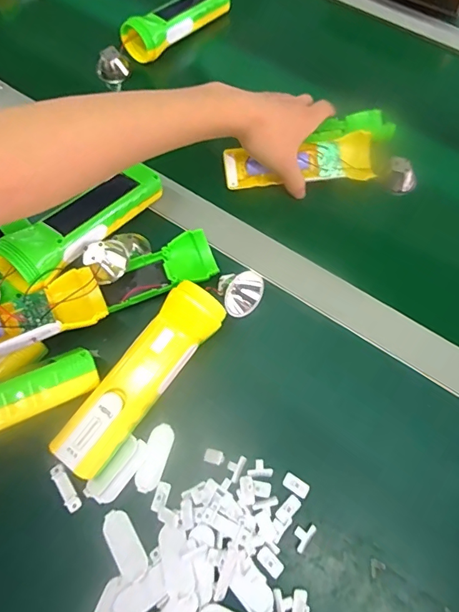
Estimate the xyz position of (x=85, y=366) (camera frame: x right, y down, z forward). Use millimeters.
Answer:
(-111, 45, 363)

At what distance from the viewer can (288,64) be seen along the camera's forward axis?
96.3cm

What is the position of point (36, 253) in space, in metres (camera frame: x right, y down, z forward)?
(-0.161, -0.046, 0.382)

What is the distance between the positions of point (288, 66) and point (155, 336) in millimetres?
868

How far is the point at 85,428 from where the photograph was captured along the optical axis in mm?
352

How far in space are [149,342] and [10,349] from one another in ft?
0.337

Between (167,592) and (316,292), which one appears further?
(316,292)

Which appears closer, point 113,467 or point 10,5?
point 113,467

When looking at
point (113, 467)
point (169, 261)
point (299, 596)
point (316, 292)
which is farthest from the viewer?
point (316, 292)

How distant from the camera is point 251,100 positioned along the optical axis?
385mm

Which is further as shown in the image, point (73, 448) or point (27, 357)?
point (27, 357)

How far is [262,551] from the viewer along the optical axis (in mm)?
345

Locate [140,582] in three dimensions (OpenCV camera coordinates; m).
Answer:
(-0.061, 0.193, 0.343)

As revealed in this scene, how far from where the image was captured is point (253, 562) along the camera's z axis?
0.341 metres

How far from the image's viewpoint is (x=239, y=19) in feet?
3.101

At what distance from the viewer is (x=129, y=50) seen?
548 mm

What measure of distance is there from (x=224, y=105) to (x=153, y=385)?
0.242 metres

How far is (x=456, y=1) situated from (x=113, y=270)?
2.005 ft

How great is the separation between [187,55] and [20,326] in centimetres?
46.4

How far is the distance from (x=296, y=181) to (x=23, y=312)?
277mm

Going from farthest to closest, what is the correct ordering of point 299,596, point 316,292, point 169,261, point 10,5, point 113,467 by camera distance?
1. point 10,5
2. point 316,292
3. point 169,261
4. point 113,467
5. point 299,596

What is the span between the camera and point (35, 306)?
0.372m

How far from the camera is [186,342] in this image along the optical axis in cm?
37.0
